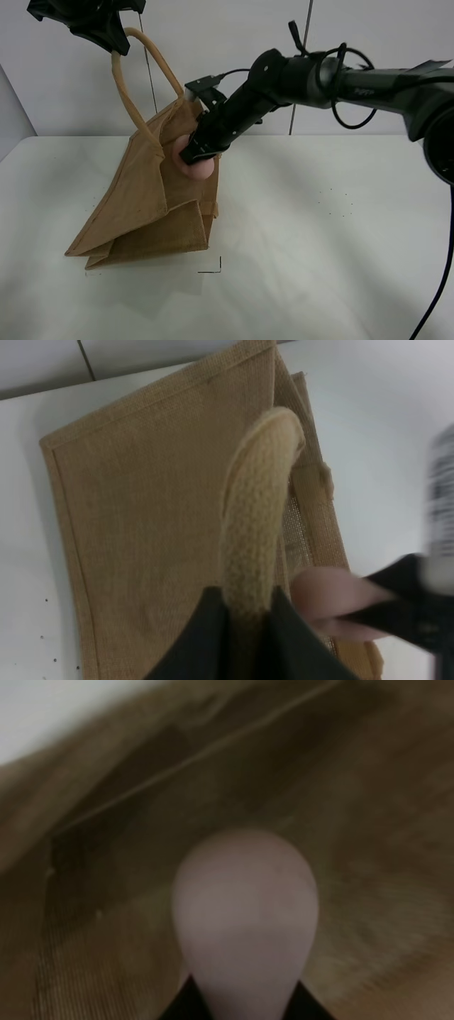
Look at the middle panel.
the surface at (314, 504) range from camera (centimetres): 41.7
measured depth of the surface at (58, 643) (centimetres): 42.4
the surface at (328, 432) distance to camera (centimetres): 44.6
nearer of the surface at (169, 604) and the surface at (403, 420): surface at (169, 604)
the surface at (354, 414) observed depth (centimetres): 45.0
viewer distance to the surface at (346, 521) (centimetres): 42.9
